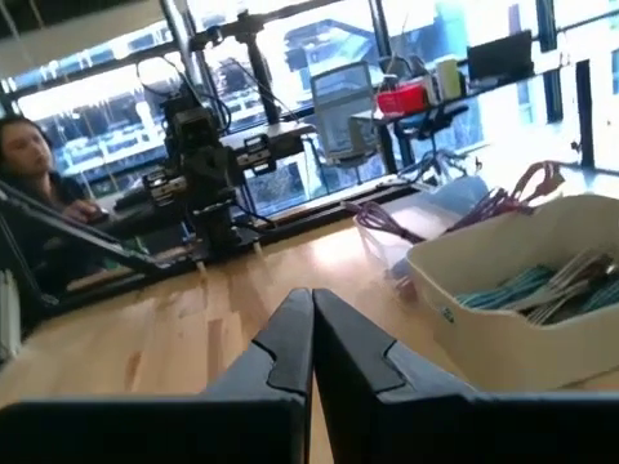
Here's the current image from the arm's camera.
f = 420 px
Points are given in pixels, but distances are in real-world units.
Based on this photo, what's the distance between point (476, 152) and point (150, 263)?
Roughly 375.9 cm.
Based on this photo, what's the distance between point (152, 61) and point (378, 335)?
Roughly 374.0 cm.
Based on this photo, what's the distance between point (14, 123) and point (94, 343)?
Roughly 119.1 cm.
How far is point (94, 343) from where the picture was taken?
57.7 cm or so.
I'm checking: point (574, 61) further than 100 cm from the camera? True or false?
true
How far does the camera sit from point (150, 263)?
73.6 cm or so.
